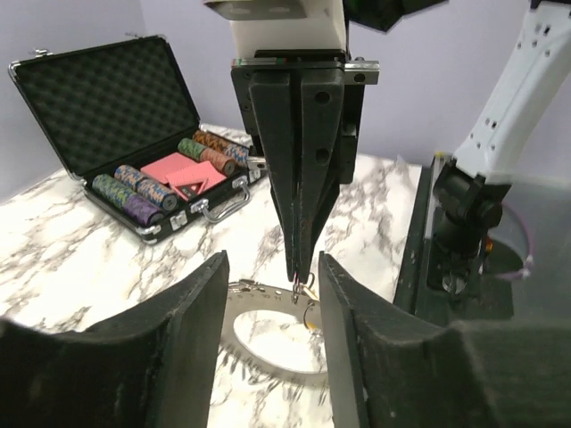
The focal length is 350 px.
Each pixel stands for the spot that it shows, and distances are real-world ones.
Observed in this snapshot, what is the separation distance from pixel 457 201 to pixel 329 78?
0.370m

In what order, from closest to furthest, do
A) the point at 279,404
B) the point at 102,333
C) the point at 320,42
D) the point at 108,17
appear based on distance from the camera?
the point at 102,333
the point at 320,42
the point at 279,404
the point at 108,17

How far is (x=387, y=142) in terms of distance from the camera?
81.2 cm

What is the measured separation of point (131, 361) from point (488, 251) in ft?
1.996

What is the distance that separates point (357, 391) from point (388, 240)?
527 millimetres

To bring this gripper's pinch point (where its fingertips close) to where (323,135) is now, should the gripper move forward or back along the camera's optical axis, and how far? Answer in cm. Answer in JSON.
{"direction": "forward", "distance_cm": 4.2}

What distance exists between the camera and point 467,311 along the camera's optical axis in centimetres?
46.7

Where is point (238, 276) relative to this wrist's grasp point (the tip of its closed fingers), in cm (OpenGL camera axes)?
(-6.6, -6.7, -36.2)

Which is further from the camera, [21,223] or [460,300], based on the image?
[21,223]

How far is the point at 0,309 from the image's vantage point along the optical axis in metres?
0.460

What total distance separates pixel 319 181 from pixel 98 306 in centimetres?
40.6

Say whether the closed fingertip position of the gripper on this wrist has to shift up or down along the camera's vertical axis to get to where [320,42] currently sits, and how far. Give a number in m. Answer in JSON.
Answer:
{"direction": "up", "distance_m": 0.110}

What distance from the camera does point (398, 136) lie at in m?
0.796

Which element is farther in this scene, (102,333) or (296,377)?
(296,377)

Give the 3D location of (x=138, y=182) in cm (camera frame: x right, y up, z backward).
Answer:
(-26.5, 6.4, -61.9)

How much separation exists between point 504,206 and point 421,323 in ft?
2.241

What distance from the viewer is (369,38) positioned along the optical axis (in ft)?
2.270

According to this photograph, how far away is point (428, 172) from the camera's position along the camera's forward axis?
743 mm

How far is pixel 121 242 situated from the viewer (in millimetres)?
563

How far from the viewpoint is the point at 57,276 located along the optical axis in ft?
1.657

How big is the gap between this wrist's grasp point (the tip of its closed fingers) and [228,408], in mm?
293

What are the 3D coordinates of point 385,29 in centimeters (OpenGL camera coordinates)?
(7.1, 13.7, -25.1)

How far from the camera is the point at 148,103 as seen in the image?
72.2 cm

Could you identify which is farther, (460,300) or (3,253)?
(3,253)

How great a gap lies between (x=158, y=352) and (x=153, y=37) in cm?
79.4

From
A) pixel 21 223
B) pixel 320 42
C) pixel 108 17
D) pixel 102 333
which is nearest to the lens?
pixel 102 333

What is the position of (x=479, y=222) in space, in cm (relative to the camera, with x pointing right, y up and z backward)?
(26.2, -0.6, -47.4)
